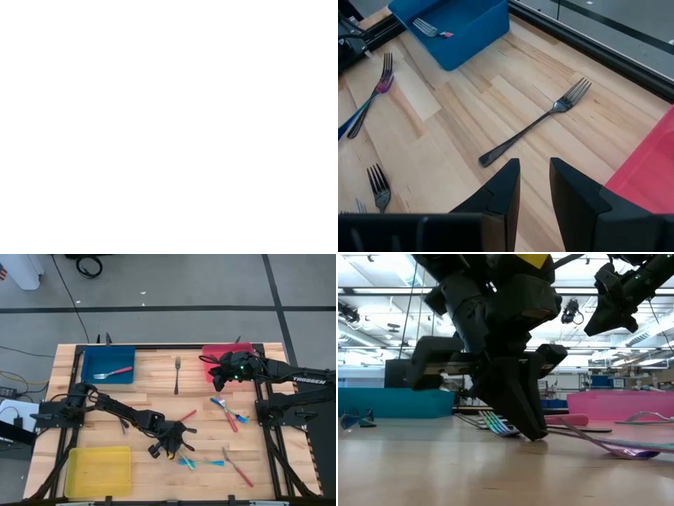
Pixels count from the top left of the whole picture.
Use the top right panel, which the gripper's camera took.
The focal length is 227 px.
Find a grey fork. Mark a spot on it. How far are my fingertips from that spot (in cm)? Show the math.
Where the fingertips would meet: pixel (537, 166), depth ≈ 10.9 cm
Grey fork: pixel (534, 122), depth ≈ 34.8 cm
Ahead = object depth − fingertip depth = 34.8 − 10.9 = 23.9 cm
Right of the fingertips ≈ 1.9 cm
Down from the fingertips ≈ -2.8 cm
Straight-line distance = √(ahead² + right² + down²) = √(23.9² + 1.9² + (-2.8)²) = 24.1 cm
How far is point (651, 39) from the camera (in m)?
1.444
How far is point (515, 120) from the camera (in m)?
0.362
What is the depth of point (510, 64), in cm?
43.0
